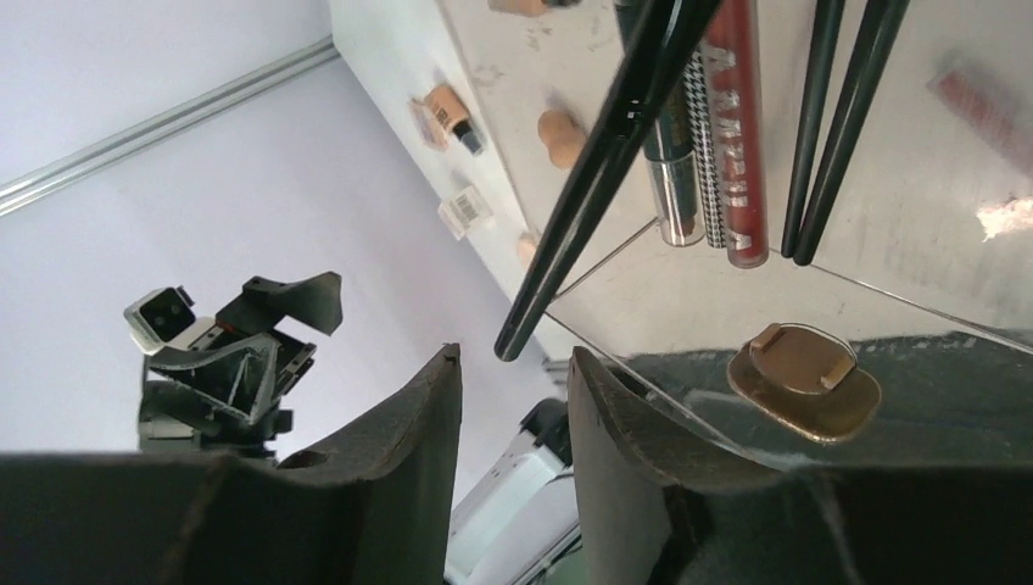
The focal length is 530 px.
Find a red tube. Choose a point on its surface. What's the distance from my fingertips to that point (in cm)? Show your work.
Where the fingertips would meet: pixel (515, 352), depth ≈ 14.9 cm
Red tube: pixel (730, 42), depth ≈ 12.9 cm
Forward = object depth - fingertip depth = 12.9 - 14.9 = -2.0 cm
Right of the fingertips ≈ 5.3 cm
Down from the fingertips ≈ -7.9 cm
Total distance = √(forward² + right² + down²) = √((-2.0)² + 5.3² + (-7.9)²) = 9.7 cm
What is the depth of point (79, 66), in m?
0.695
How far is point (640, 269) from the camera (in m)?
0.534
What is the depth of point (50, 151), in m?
0.796
